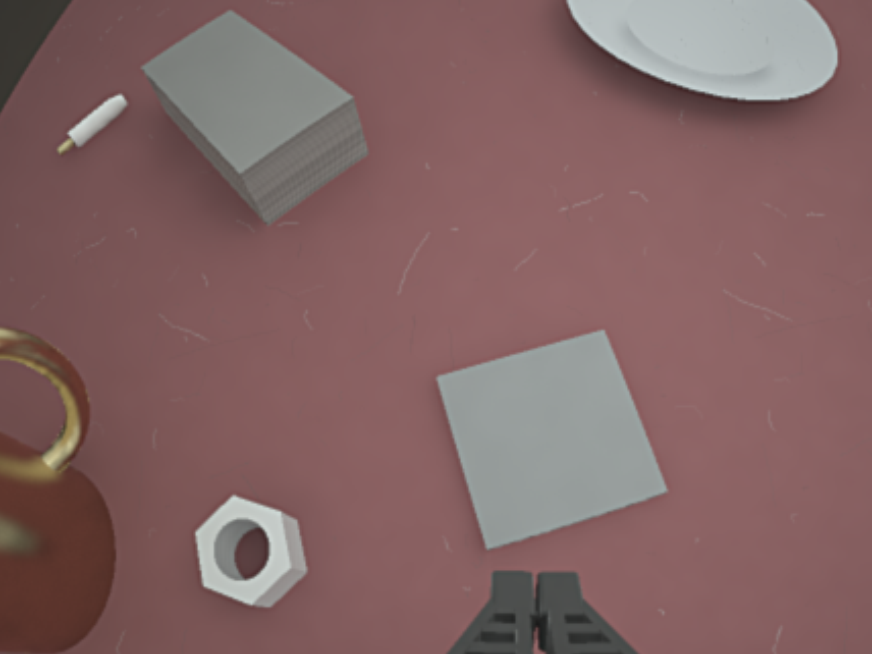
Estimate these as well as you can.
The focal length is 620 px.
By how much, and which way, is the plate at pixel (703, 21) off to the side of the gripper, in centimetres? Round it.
11cm to the right
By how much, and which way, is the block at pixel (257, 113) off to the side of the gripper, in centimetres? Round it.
11cm to the left
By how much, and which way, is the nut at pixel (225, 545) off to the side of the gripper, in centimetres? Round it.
10cm to the left
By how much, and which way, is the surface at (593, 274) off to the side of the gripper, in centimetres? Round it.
3cm to the right
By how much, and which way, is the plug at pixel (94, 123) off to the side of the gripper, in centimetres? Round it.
24cm to the left
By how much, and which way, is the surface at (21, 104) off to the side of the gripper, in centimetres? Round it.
34cm to the left
